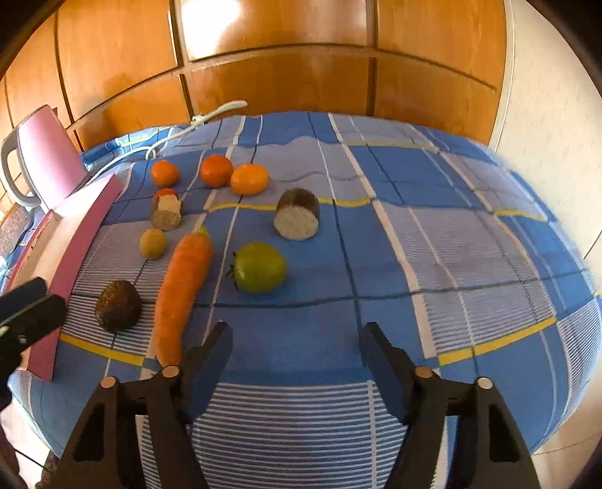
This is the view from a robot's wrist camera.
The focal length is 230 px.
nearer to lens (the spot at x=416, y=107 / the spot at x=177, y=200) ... The spot at x=177, y=200
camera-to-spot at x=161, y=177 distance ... 9.5 in
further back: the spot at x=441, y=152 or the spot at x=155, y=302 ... The spot at x=441, y=152
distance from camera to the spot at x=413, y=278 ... 5.8 in
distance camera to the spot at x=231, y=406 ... 4.1 in
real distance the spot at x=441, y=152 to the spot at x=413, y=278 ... 11.8 in
